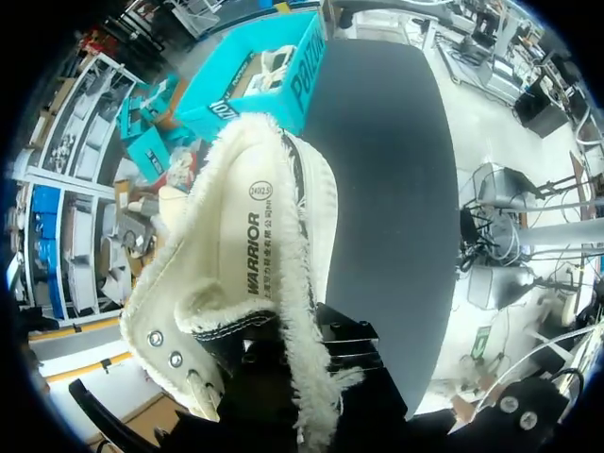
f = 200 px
From the look of it, the spot at (451, 236) is 35.0 cm from the camera.
The distance from the camera to the spot at (389, 73) is 39.1 cm.
The camera sees the spot at (200, 111) at a depth of 31.5 cm.
